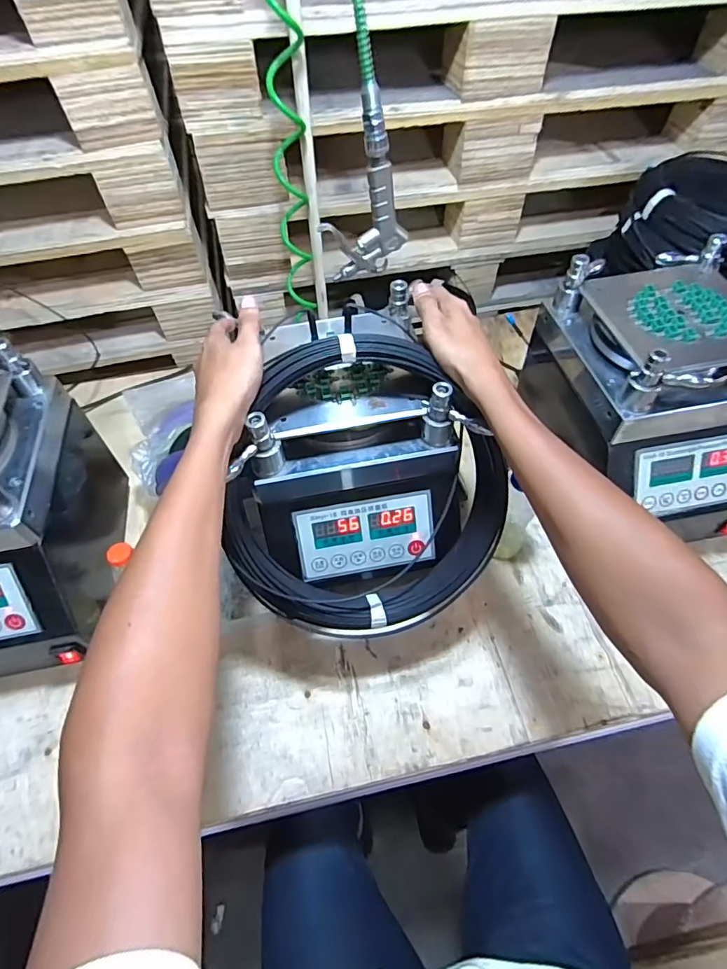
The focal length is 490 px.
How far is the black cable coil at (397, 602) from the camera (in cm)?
49.4
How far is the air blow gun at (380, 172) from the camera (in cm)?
51.4
